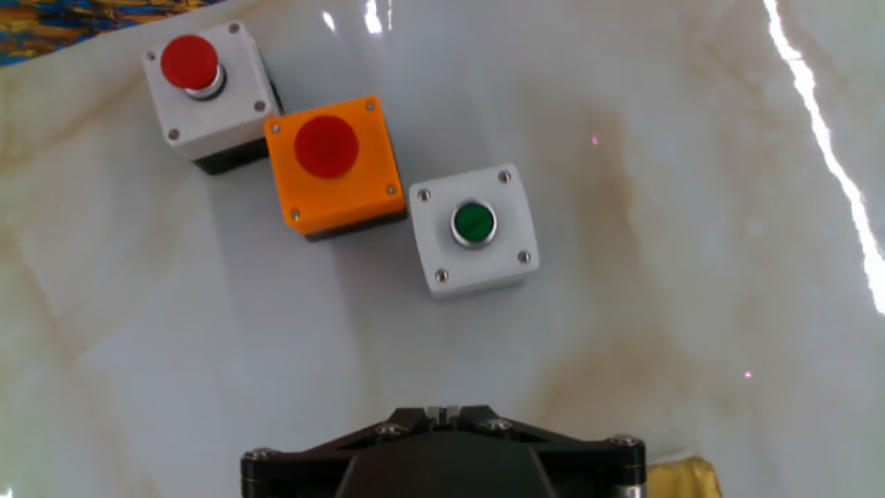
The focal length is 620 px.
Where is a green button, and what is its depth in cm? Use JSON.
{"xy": [474, 216], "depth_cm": 38.3}
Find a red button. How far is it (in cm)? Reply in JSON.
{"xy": [188, 61], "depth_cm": 38.9}
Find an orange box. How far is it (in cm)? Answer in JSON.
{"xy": [336, 173], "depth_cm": 38.9}
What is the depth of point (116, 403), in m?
0.452
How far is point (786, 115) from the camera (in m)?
0.477
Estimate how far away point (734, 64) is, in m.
0.485
